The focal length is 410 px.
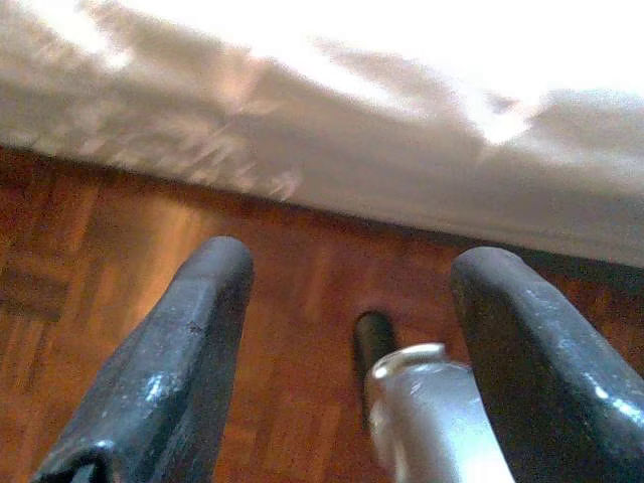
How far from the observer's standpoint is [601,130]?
0.26 m

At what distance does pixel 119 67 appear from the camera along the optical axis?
291 millimetres

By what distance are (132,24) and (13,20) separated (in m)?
0.09

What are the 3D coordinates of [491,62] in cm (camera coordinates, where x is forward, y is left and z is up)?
(26.3, -10.9, 11.8)

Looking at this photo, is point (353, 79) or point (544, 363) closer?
point (544, 363)

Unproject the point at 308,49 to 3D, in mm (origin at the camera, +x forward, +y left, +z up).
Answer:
(274, 13, 132)

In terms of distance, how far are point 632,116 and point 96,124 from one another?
15.60 inches

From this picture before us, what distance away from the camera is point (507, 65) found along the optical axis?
262 millimetres

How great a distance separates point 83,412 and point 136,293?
2.429ft

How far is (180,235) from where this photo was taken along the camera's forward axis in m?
0.71

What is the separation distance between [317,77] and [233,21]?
0.232 feet

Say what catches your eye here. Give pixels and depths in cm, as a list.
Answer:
- wooden parquet floor [121, 263]: 72.1 cm

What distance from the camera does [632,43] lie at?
0.25 metres

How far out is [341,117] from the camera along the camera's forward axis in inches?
11.21

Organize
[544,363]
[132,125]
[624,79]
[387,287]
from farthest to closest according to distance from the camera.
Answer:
[387,287] → [132,125] → [624,79] → [544,363]

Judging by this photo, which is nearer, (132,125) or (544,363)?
(544,363)

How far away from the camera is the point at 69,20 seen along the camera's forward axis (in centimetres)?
28.8

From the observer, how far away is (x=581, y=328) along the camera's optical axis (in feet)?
0.22
